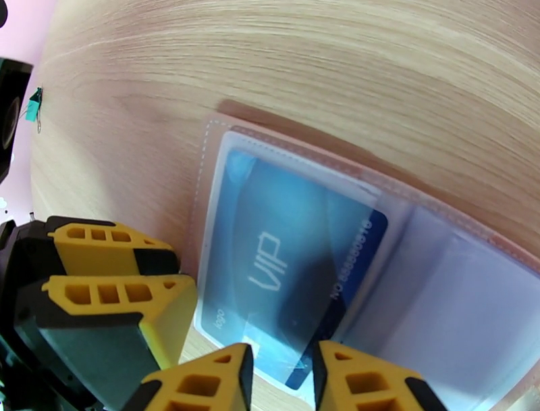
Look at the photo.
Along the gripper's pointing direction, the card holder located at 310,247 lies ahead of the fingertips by 1.4 centimetres.
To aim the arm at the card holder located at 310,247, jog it 0.7 centimetres to the right and 3.6 centimetres up.
